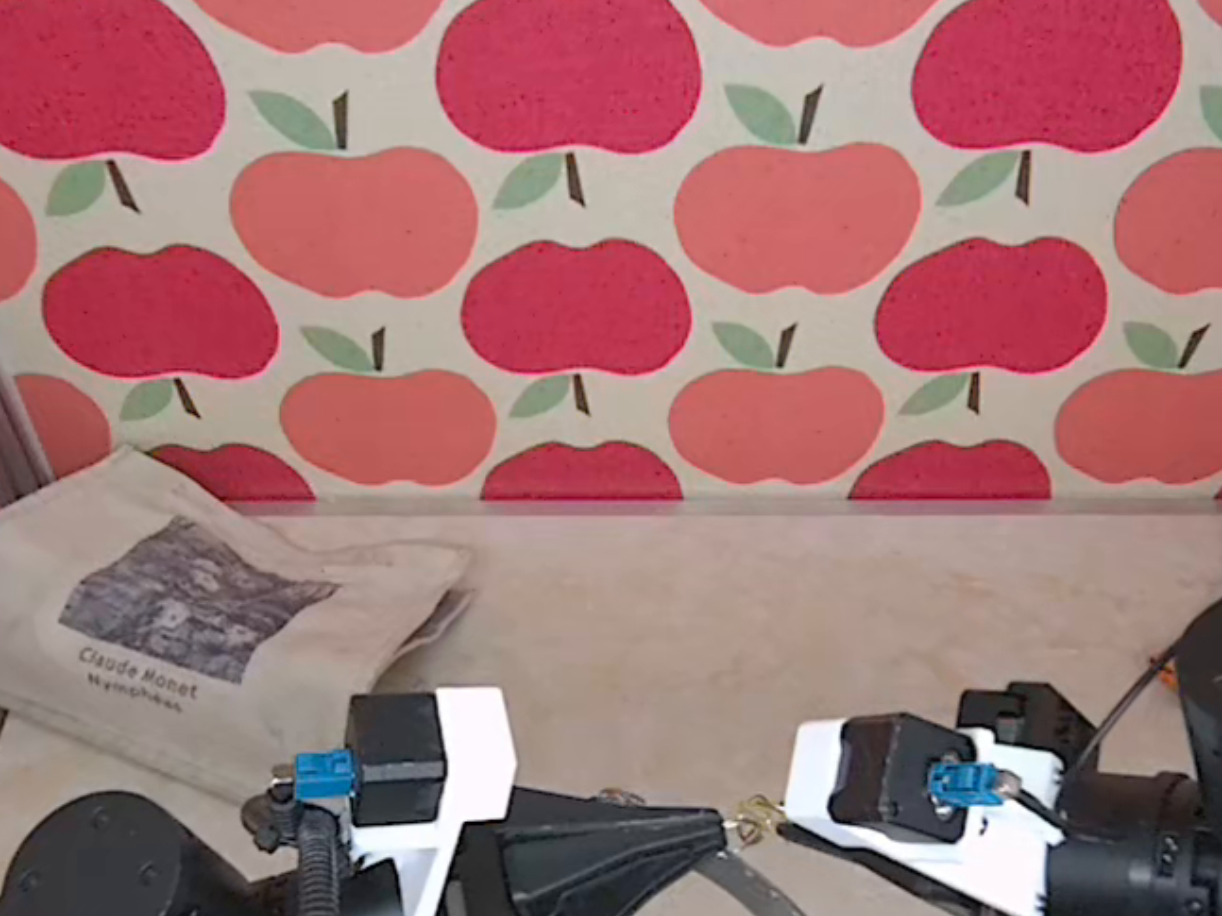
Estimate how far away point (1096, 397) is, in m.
1.186
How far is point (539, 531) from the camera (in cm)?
122.0
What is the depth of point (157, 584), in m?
1.079
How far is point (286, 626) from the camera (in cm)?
105.8
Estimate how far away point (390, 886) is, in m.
0.465
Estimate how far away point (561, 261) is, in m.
1.101
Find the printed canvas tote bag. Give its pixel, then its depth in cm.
(97, 597), 106.5 cm
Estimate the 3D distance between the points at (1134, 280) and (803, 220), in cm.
27.7
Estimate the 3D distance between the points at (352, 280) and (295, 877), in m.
0.744
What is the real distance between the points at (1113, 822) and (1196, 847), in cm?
2.5
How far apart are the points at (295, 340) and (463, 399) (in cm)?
14.8
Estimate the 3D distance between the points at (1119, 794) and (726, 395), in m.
0.811
